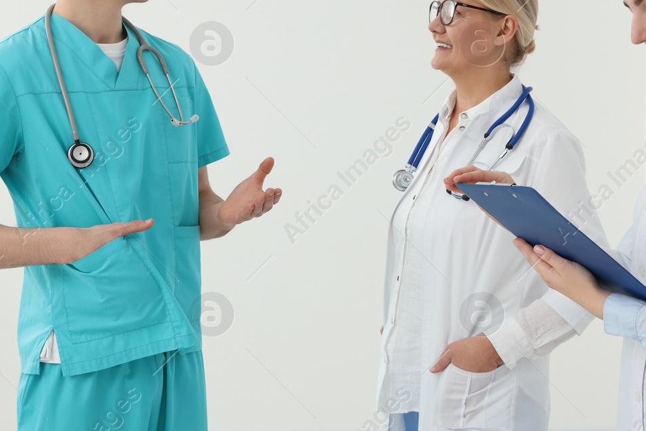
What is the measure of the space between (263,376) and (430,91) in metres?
1.40

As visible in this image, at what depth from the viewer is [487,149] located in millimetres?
1715

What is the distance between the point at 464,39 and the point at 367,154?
1.57 metres

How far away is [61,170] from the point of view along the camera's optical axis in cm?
146

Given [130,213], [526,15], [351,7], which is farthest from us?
[351,7]

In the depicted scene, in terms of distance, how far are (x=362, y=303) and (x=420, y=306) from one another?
5.45 feet

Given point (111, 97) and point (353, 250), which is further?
point (353, 250)

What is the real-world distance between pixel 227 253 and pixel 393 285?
165 cm

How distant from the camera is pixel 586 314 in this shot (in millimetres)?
1616

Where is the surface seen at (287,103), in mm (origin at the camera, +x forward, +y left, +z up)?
(3301, 147, 469)

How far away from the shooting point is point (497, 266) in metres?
1.65

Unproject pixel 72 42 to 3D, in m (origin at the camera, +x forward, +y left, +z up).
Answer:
(1.52, 0.48, 0.33)

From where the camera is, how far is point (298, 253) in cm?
338

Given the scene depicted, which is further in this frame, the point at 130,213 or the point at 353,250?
the point at 353,250

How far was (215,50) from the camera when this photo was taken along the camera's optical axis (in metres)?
3.28

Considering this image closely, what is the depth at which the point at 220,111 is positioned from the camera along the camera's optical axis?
3317 mm

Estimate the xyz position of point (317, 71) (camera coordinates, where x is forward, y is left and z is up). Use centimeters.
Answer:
(328, 2, 60)

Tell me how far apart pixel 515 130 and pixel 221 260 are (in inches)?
75.1

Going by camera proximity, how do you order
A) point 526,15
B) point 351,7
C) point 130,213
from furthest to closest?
point 351,7, point 526,15, point 130,213

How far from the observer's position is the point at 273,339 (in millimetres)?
3420

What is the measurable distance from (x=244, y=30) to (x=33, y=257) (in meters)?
2.07

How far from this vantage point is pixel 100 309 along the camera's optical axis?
1.46 meters
